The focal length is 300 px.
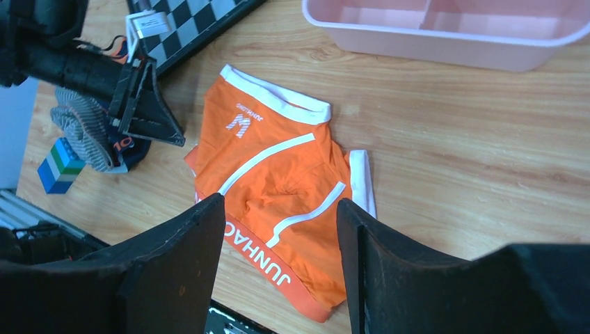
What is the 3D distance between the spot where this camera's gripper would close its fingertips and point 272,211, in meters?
0.22

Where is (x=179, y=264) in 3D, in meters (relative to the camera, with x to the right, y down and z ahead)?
(-0.034, 0.030, 0.089)

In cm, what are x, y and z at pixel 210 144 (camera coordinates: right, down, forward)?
(-11.4, -2.9, 41.8)

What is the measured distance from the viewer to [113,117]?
0.37 metres

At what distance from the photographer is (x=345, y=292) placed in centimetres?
33.2

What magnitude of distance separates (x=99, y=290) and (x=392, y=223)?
31.5cm

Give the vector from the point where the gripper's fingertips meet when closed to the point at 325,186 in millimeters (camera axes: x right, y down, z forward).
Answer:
(46, 8, 209)

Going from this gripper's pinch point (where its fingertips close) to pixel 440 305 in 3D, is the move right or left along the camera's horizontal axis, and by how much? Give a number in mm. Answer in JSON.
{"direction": "right", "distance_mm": 31}

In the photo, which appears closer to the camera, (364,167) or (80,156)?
(364,167)

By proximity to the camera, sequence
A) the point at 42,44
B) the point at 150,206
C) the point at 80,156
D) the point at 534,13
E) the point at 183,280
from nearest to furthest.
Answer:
the point at 183,280 → the point at 534,13 → the point at 42,44 → the point at 150,206 → the point at 80,156

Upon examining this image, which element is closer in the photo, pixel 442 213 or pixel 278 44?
pixel 442 213

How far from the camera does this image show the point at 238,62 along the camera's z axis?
0.44 metres

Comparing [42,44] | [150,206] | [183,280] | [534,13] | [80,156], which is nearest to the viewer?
[183,280]

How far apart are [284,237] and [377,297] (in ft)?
0.92

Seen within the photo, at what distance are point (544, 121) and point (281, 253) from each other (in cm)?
30.9

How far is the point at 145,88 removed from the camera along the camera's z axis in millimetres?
382

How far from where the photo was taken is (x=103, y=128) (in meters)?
0.52

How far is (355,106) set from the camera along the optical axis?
0.36m

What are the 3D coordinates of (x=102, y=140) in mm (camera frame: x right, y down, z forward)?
(-326, -43, 510)

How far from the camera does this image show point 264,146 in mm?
392

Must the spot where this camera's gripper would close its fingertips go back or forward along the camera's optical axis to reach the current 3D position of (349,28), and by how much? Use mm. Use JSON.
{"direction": "forward", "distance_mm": 131}

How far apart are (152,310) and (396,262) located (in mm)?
60

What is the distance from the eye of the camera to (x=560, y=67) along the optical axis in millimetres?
276

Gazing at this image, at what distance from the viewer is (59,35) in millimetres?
334

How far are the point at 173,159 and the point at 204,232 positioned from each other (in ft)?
1.32

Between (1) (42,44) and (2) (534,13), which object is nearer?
(2) (534,13)
